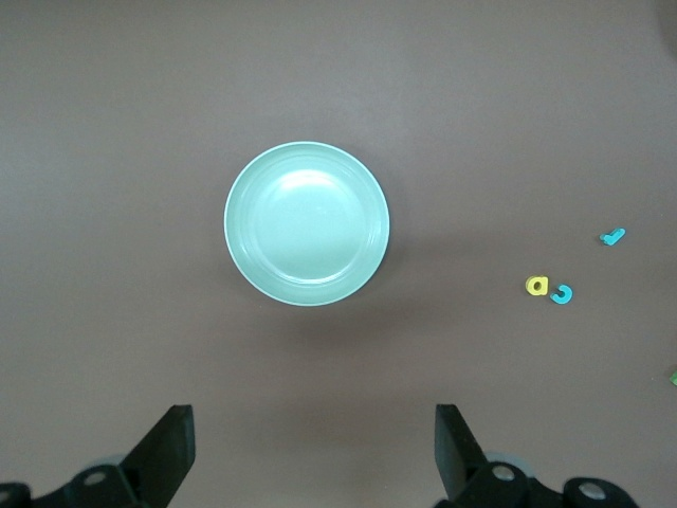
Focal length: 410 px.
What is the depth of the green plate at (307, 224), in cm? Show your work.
Physical span ≈ 19.7 cm
Edge pixels: (224, 223), (388, 223)
Apparent span = 388 - 224 = 164 px
Depth = focal length * physical span / apparent span = 410 * 19.7 / 164 = 49.2 cm
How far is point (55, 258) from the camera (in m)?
0.530
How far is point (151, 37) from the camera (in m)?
0.476
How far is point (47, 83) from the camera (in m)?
0.488
